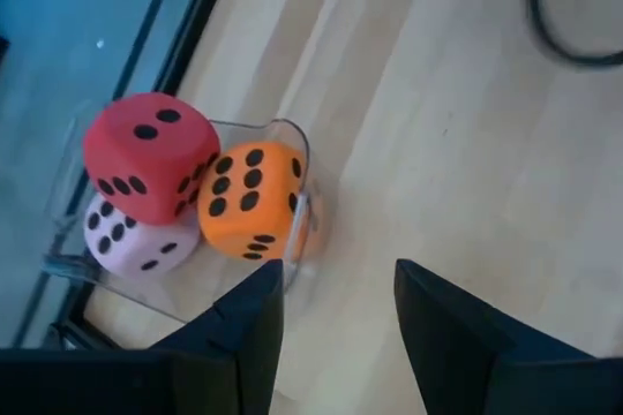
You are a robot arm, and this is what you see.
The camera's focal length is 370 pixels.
From the wrist camera, does the pale pink die at (139, 235) show up left or right of the gripper? Tell me briefly.
=> Should be left.
Given the gripper's current pointing direction, how far ahead of the fingertips is the pale pink die at (139, 235)? Tell me briefly.
=> Close to 22.3 centimeters.
How far should the end effector advance along its axis to be level with the red die at (150, 156)? Tell me briefly.
=> 19.4 centimeters ahead.
Need the left-right offset of the red die at (150, 156) wrt the fingertips. Answer in a sentence.
=> That's 12.9 centimeters to the left.
